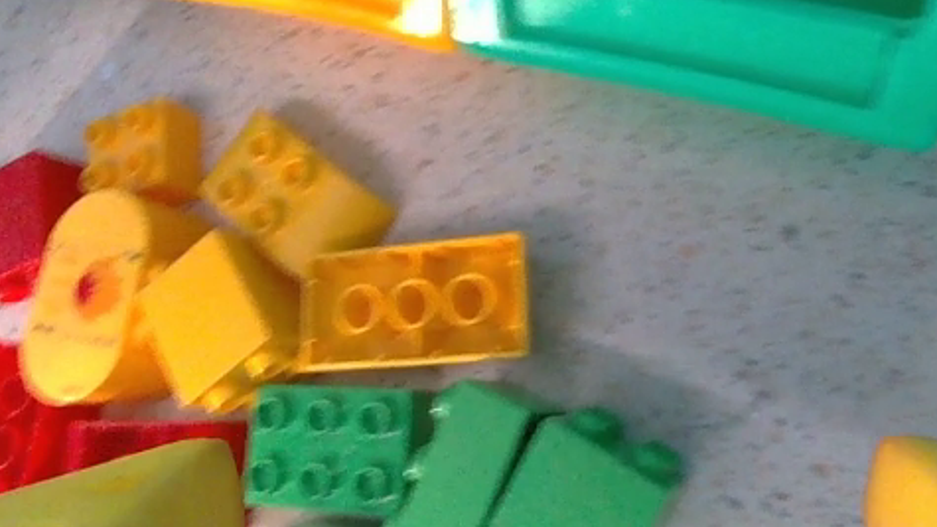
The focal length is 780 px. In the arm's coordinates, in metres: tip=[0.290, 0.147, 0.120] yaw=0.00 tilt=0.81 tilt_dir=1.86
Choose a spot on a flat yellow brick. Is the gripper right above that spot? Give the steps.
Flat yellow brick: at (417, 299)
Going straight down, the gripper lands at: (665, 458)
Gap right in the picture ≈ -0.064 m
Gap up in the picture ≈ 0.040 m
Picture right, in the arm's axes = (cos(yaw), sin(yaw)) = (cos(0.00), sin(0.00)) = (1.000, 0.000)
Picture up, in the arm's axes = (-sin(yaw), cos(yaw)) = (0.000, 1.000)
Move = gap right × picture right + gap up × picture up = -0.064 × (1.000, 0.000) + 0.040 × (0.000, 1.000) = (-0.064, 0.040) m
Goal = tip + move = (0.290, 0.147) + (-0.064, 0.040) = (0.226, 0.187) m
Length of the move = √((-0.064)² + 0.040²) = 0.075 m
Lined up (within 0.02 m)? 0.075 ≥ 0.02, so no
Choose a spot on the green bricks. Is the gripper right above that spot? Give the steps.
Green bricks: at (498, 500)
Going straight down, the gripper lands at: (665, 458)
Gap right in the picture ≈ -0.039 m
Gap up in the picture ≈ -0.009 m
Picture right, in the arm's axes = (cos(yaw), sin(yaw)) = (cos(0.00), sin(0.00)) = (1.000, 0.000)
Picture up, in the arm's axes = (-sin(yaw), cos(yaw)) = (0.000, 1.000)
Move = gap right × picture right + gap up × picture up = -0.039 × (1.000, 0.000) + (-0.009) × (0.000, 1.000) = (-0.039, -0.009) m
Goal = tip + move = (0.290, 0.147) + (-0.039, -0.009) = (0.251, 0.138) m
Length of the move = √((-0.039)² + (-0.009)²) = 0.040 m
Lined up (within 0.02 m)? 0.040 ≥ 0.02, so no
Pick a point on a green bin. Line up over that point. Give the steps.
Green bin: at (695, 26)
Going straight down, the gripper lands at: (665, 458)
Gap right in the picture ≈ 0.016 m
Gap up in the picture ≈ 0.094 m
Picture right, in the arm's axes = (cos(yaw), sin(yaw)) = (cos(0.00), sin(0.00)) = (1.000, 0.000)
Picture up, in the arm's axes = (-sin(yaw), cos(yaw)) = (0.000, 1.000)
Move = gap right × picture right + gap up × picture up = 0.016 × (1.000, 0.000) + 0.094 × (0.000, 1.000) = (0.016, 0.094) m
Goal = tip + move = (0.290, 0.147) + (0.016, 0.094) = (0.306, 0.241) m
Length of the move = √(0.016² + 0.094²) = 0.095 m
Lined up before moving (within 0.02 m)? 0.095 ≥ 0.02, so no
